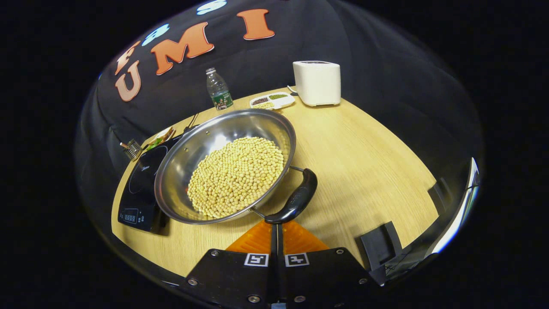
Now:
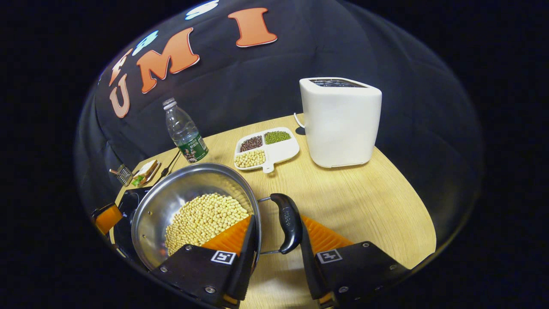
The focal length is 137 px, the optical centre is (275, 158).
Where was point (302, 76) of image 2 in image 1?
[294, 60]
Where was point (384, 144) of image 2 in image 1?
hidden
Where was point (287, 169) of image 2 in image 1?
[289, 110]
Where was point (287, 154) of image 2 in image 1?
[287, 102]
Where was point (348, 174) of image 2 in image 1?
[327, 109]
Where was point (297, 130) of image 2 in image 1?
[291, 94]
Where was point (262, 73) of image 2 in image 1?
[263, 58]
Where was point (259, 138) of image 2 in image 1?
[265, 98]
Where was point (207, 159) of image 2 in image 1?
[233, 108]
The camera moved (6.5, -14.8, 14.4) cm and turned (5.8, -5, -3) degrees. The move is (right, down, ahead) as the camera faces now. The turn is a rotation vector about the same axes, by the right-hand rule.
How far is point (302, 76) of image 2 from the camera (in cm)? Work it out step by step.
Match in image 1: (294, 60)
Lens distortion: too large to triangulate
Estimated depth ≈ 46.3 cm
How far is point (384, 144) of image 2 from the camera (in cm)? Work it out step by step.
Match in image 1: hidden, so can't triangulate
Estimated depth ≈ 50.6 cm
